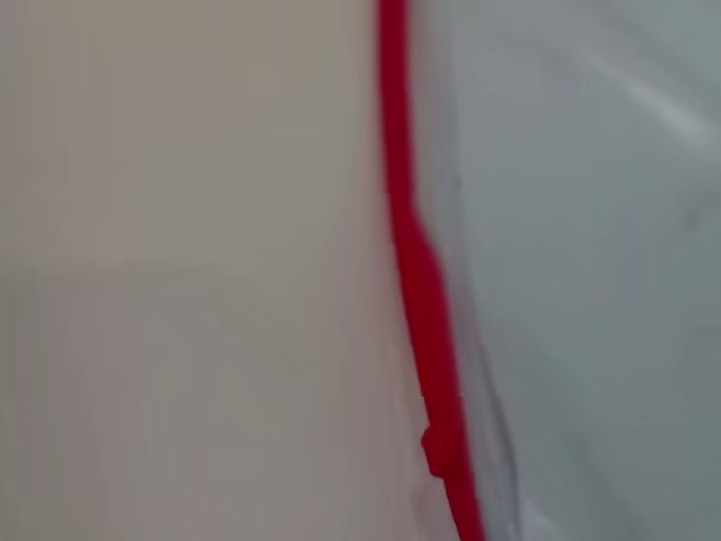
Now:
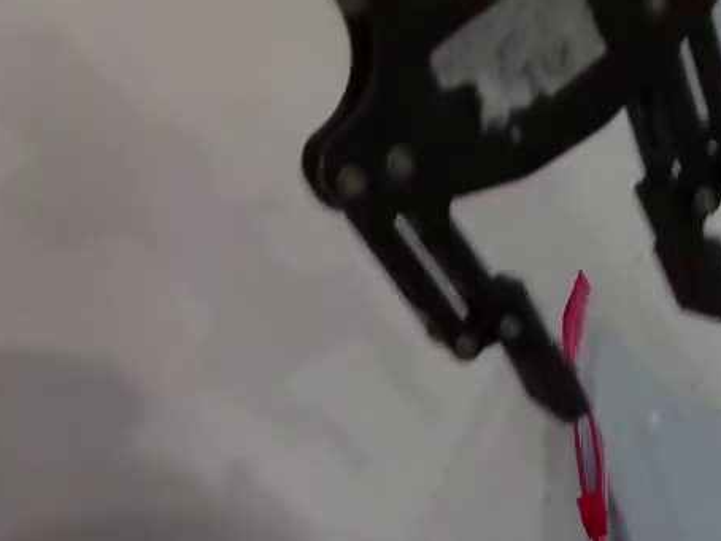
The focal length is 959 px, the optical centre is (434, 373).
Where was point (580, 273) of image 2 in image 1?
out of view
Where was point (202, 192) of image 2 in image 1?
out of view
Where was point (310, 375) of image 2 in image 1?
out of view
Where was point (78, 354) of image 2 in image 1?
out of view
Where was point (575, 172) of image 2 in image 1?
out of view
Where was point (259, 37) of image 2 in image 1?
out of view
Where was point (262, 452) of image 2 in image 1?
out of view
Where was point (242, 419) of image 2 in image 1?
out of view
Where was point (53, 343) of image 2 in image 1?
out of view
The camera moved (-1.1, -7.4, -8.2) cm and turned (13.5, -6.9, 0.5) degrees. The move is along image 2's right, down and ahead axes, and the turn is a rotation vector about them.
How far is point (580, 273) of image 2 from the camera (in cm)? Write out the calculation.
Match in image 1: out of view, so can't triangulate
Depth by eye ≈ 48.3 cm
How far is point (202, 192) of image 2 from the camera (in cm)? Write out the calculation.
Match in image 1: out of view, so can't triangulate
Depth by eye ≈ 47.1 cm
